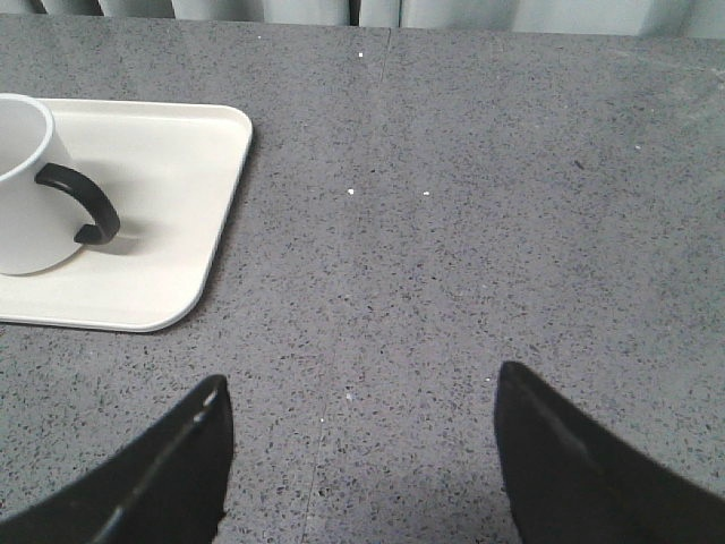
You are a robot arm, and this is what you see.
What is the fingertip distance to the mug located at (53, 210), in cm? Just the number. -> 32.3
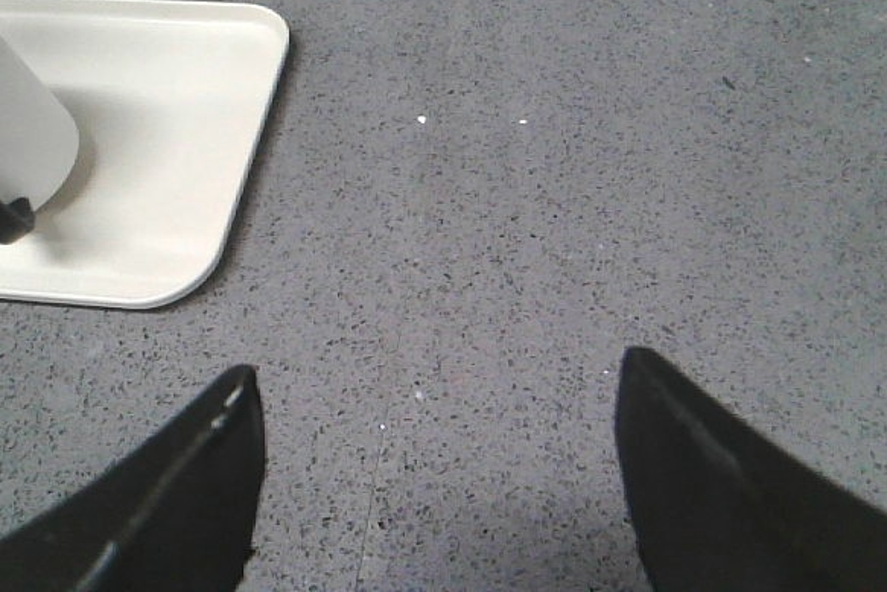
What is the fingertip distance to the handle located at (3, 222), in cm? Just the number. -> 30.3
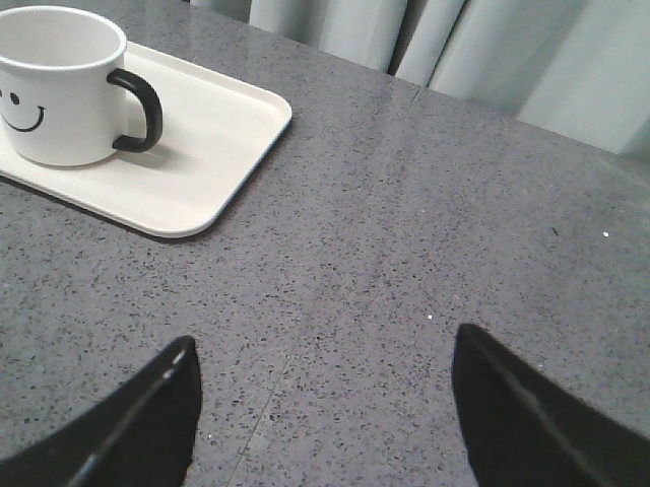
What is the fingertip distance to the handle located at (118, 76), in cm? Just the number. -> 30.5
